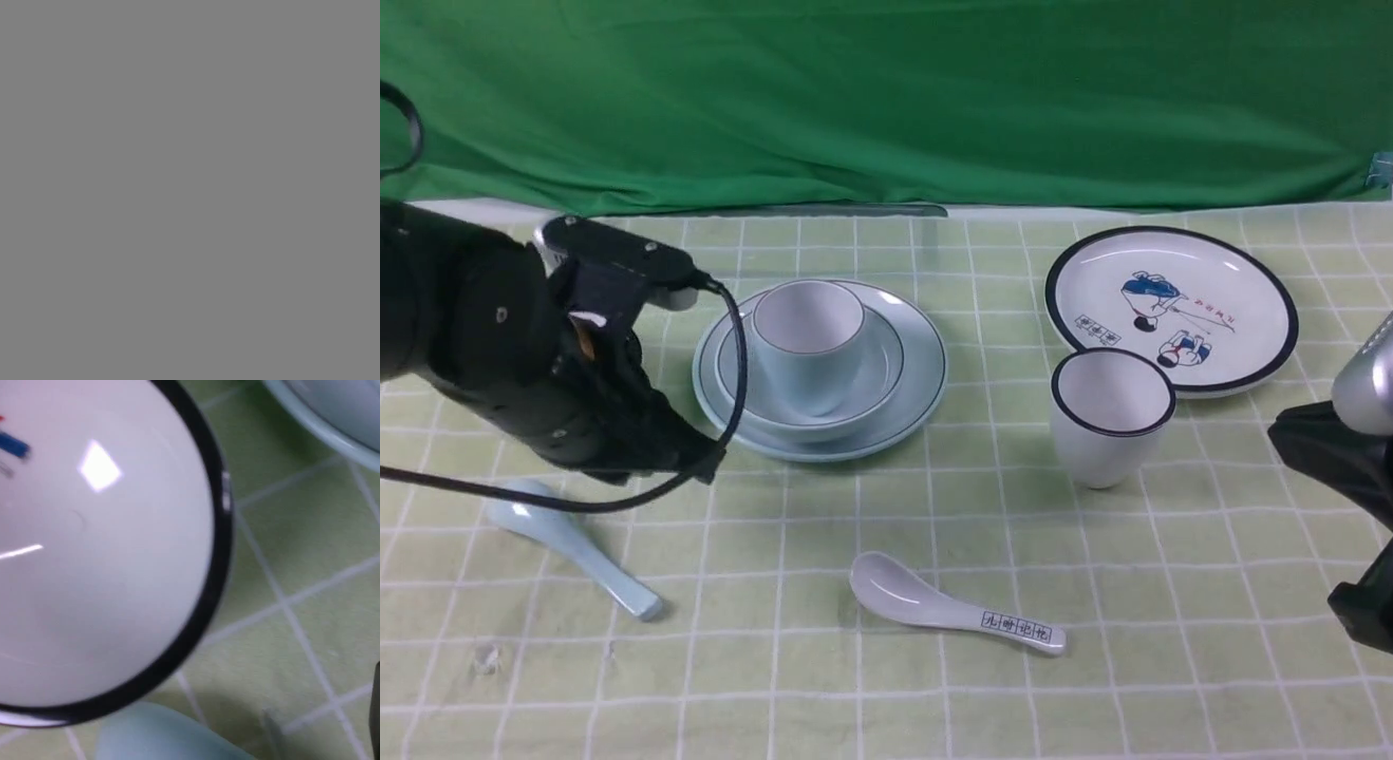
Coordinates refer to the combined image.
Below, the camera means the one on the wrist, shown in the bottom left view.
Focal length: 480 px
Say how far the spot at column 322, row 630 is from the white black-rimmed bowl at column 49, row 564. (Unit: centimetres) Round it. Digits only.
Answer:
10
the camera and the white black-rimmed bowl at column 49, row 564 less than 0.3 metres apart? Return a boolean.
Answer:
true
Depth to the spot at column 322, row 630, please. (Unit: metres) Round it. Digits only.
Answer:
0.17
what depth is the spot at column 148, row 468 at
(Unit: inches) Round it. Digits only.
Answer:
6
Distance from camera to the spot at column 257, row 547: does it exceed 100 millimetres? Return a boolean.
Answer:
true
